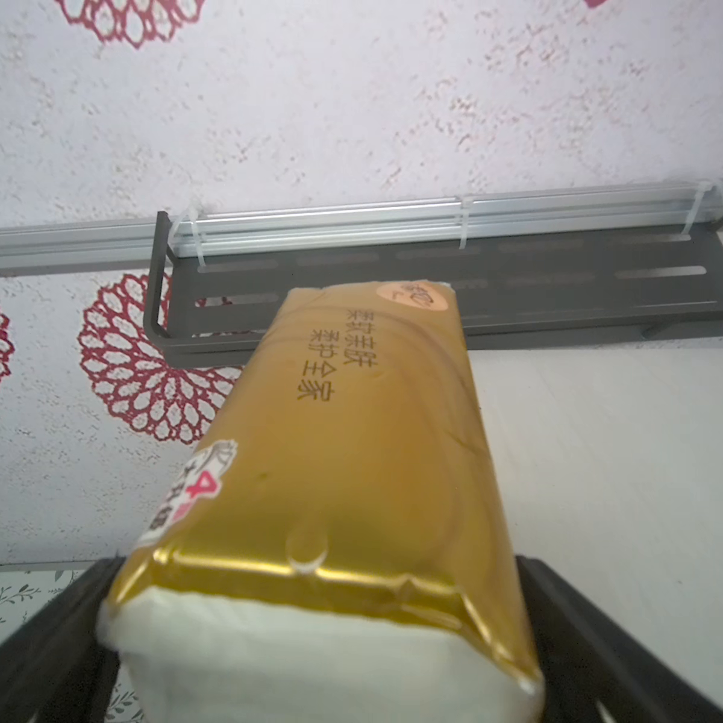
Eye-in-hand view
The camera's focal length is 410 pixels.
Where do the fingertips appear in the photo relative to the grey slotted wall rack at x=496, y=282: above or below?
below

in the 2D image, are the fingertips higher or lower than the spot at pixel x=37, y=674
higher

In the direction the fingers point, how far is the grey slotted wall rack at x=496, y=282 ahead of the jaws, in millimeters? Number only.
274

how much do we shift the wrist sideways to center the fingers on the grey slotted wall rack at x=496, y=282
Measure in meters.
right: 0.150

